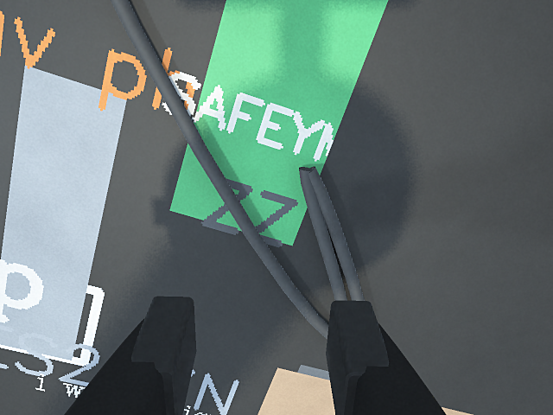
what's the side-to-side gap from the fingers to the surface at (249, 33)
left 4 mm
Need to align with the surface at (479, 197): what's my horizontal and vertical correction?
right 79 mm, up 12 mm
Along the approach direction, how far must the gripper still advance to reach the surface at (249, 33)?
approximately 57 mm
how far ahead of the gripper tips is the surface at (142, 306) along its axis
approximately 52 mm
